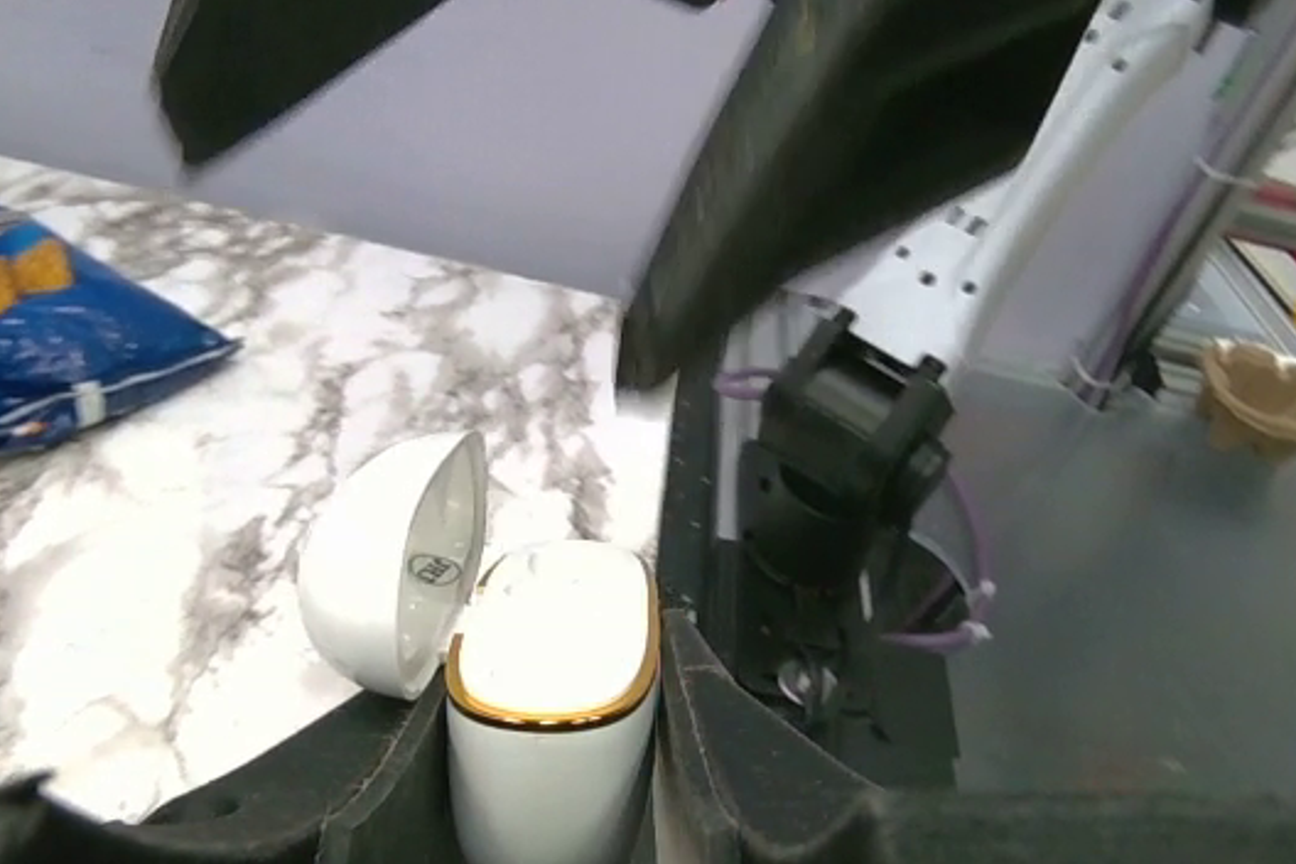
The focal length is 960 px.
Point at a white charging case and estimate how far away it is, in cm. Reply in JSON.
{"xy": [543, 646], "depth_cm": 10.4}
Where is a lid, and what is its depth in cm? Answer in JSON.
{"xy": [391, 560], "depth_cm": 9.6}
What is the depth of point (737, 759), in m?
0.09
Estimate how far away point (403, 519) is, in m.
0.10
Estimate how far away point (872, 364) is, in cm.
43.5
